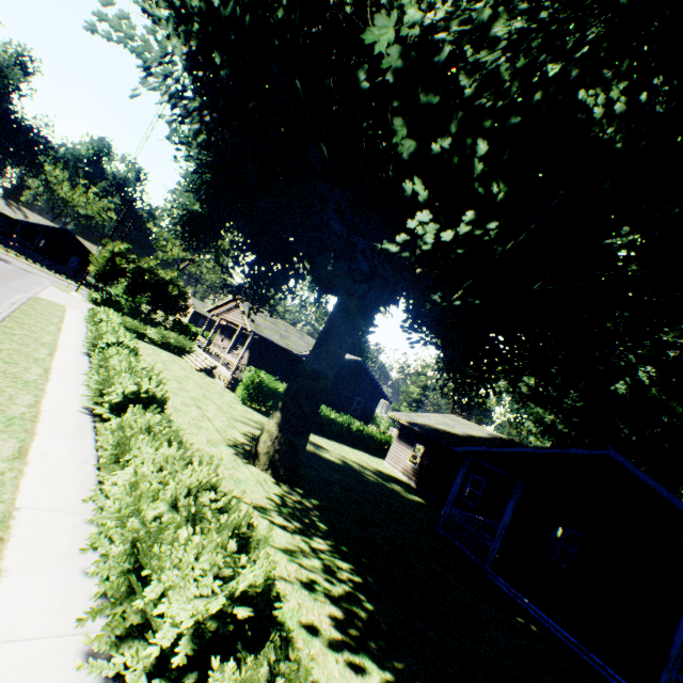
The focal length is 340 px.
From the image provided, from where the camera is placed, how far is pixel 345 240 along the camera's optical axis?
10688mm

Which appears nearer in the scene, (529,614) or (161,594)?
(161,594)

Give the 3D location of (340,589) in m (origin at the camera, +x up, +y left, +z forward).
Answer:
(-5.17, 0.01, 7.11)

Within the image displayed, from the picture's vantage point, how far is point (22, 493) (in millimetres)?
5277

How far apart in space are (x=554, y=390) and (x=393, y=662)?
245 inches

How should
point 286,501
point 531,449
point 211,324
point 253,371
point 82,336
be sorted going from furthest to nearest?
point 211,324 > point 253,371 > point 82,336 > point 531,449 > point 286,501

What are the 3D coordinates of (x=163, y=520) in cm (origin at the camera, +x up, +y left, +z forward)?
(-234, 232, 446)

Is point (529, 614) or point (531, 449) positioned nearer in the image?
point (529, 614)

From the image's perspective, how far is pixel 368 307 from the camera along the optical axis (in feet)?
43.6

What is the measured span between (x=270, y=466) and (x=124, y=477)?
623 centimetres

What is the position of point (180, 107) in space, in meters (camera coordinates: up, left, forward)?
(4.73, 3.24, 6.89)

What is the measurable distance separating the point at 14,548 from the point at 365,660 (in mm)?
5331

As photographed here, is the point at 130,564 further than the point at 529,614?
No

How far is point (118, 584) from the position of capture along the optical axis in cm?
412

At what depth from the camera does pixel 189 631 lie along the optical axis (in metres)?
3.49

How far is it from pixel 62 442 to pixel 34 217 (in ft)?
237

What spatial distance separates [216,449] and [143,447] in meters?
4.69

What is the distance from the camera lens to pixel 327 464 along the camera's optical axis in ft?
55.8

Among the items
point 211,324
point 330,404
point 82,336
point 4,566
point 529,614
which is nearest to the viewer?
point 4,566

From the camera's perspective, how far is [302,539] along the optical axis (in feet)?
27.5

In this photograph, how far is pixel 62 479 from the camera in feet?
19.8

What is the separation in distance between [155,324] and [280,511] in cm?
3647

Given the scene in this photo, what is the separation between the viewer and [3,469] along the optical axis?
5.58 m
